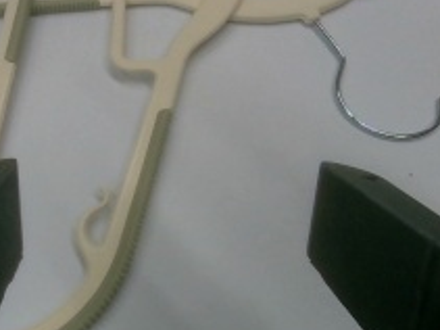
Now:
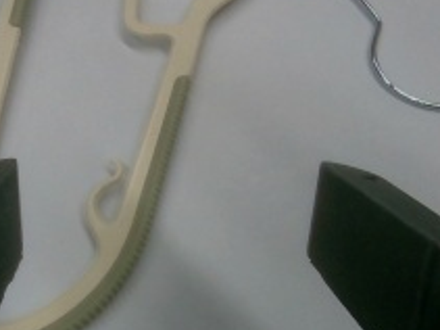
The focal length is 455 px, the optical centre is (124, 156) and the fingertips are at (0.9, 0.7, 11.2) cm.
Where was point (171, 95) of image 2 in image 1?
[154, 128]
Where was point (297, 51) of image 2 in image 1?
[269, 84]
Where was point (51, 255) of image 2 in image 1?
[43, 276]
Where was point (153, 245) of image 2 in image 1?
[138, 266]
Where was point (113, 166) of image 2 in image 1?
[101, 193]
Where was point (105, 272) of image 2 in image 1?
[95, 289]
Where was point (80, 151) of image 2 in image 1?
[70, 179]
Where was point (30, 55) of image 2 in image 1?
[24, 89]
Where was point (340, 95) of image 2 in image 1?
[308, 125]
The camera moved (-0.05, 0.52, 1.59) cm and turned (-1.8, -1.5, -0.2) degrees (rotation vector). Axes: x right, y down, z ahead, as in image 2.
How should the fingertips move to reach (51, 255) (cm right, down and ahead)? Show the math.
Same point in image 1: (43, 276)
Lens distortion: small
Without the rotation = (43, 276) rotated by (1.8, 1.5, 0.2) degrees = (55, 260)
Parallax in y = 260 - 255 = 5 px, too small to triangulate
Depth ≈ 15.6 cm
Right of the camera = (x - centre x) × depth / focal length = (51 - 124) × 15.6 / 455 = -2.5 cm
Down from the camera = (y - centre y) × depth / focal length = (255 - 156) × 15.6 / 455 = 3.4 cm
From the fingertips = (right, down, depth) - fingertips = (-2.5, 3.4, 15.6) - (0.9, 0.7, 11.2) = (-3.4, 2.7, 4.4) cm
Is that point where the fingertips would close? no
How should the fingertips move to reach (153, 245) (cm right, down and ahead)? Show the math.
Same point in image 1: (138, 266)
Lens distortion: small
Without the rotation = (138, 266) rotated by (1.8, 1.5, 0.2) degrees = (149, 251)
Parallax in y = 251 - 245 = 6 px, too small to triangulate
Depth ≈ 15.6 cm
Right of the camera = (x - centre x) × depth / focal length = (153 - 124) × 15.6 / 455 = 1.0 cm
Down from the camera = (y - centre y) × depth / focal length = (245 - 156) × 15.6 / 455 = 3.1 cm
From the fingertips = (right, down, depth) - fingertips = (1.0, 3.1, 15.6) - (0.9, 0.7, 11.2) = (0.1, 2.4, 4.4) cm
Is that point where the fingertips would close? no
